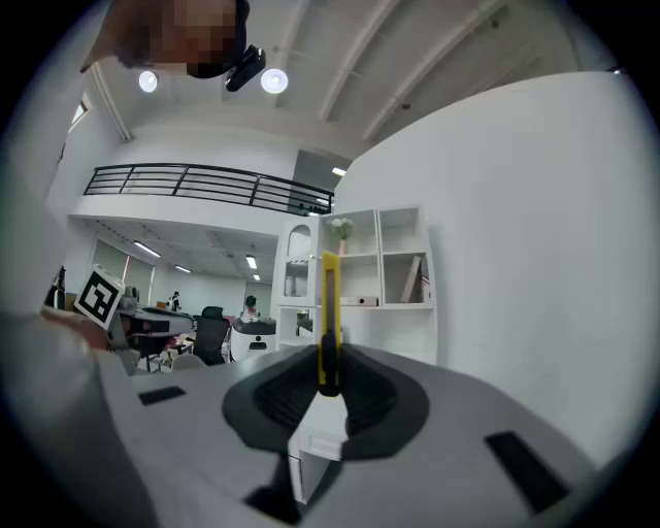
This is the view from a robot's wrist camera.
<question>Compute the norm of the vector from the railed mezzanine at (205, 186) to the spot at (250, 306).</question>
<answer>2.44 m</answer>
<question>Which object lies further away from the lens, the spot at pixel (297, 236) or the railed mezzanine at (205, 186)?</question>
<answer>the railed mezzanine at (205, 186)</answer>
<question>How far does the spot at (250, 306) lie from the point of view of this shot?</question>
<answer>2.53 m</answer>
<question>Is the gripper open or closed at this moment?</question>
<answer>Closed on an object</answer>
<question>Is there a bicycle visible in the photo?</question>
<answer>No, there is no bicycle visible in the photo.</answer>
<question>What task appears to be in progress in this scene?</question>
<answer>The gripper appears to be handling a slim yellow and black tool in front of a white shelving unit.</answer>
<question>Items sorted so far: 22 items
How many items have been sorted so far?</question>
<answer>22 items</answer>
